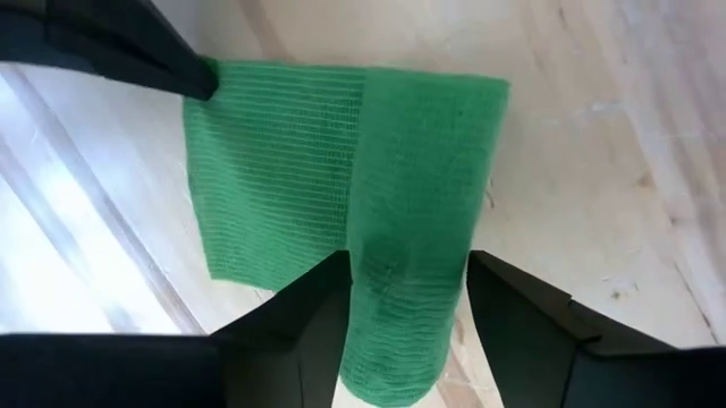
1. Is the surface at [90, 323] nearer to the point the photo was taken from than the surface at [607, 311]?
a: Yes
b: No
b: No
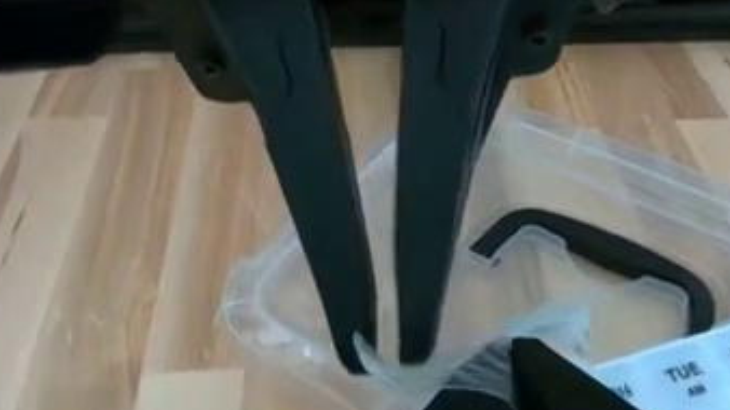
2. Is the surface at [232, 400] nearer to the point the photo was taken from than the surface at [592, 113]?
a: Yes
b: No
a: Yes
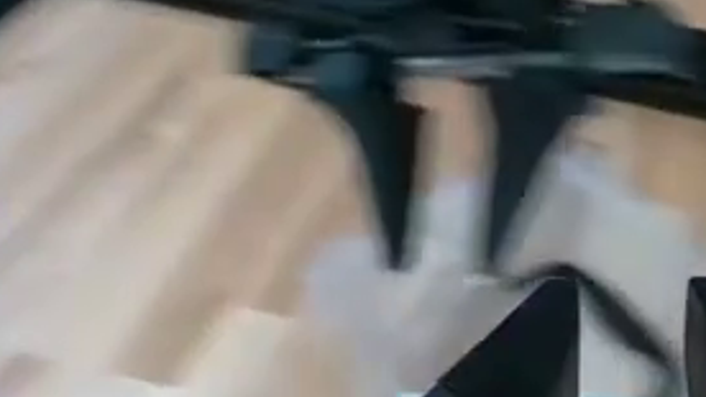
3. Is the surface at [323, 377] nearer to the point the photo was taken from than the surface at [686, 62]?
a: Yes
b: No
b: No
